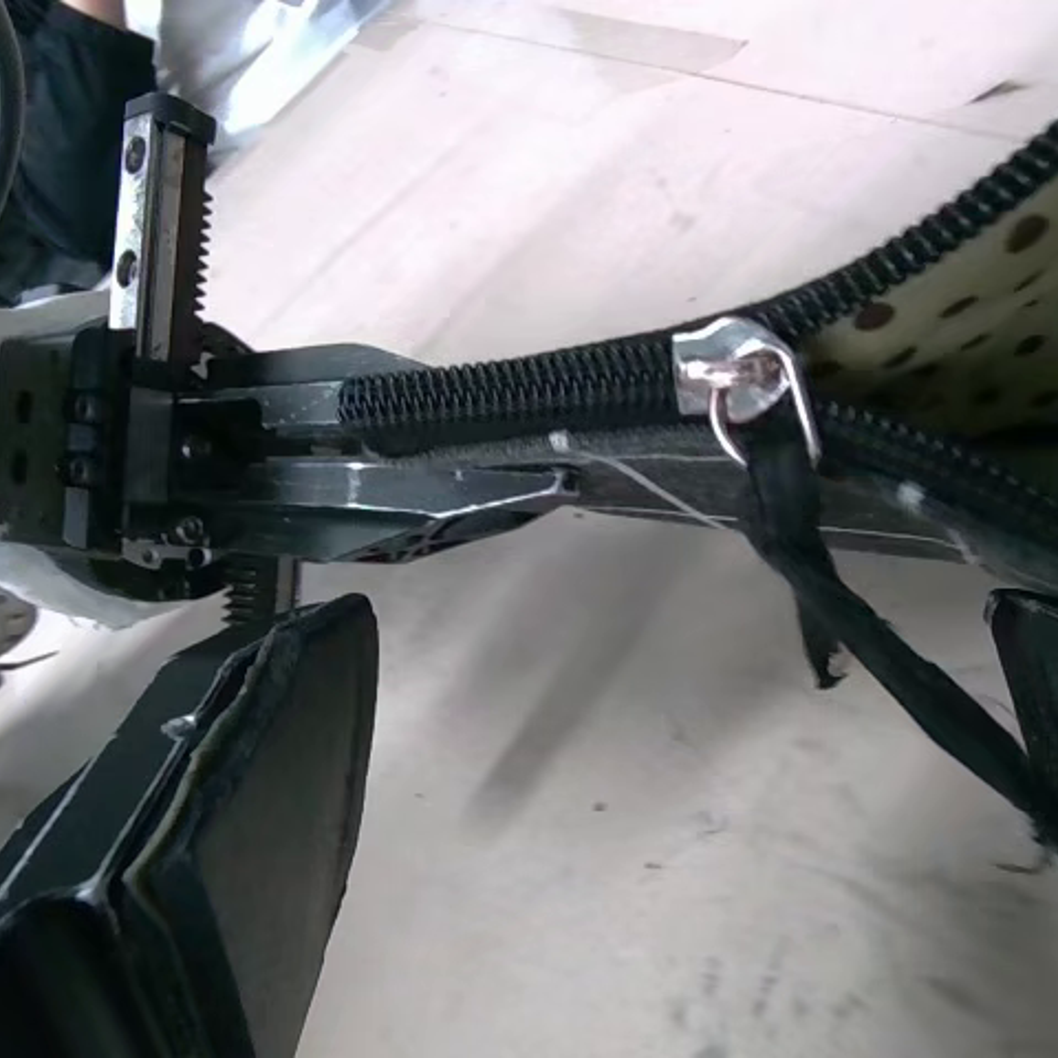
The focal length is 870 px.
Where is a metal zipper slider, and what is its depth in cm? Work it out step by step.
Pixel: (735, 369)
Edges: (682, 413), (804, 383)
Size in the image = sqrt((804 - 682)^2 + (413 - 383)^2) = 126 px
Physical size: about 1.1 cm
Depth = focal length * physical size / size in the image = 870 * 1.1 / 126 = 7.6 cm
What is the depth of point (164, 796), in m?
0.06
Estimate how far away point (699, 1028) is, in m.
0.14
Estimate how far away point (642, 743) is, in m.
0.17
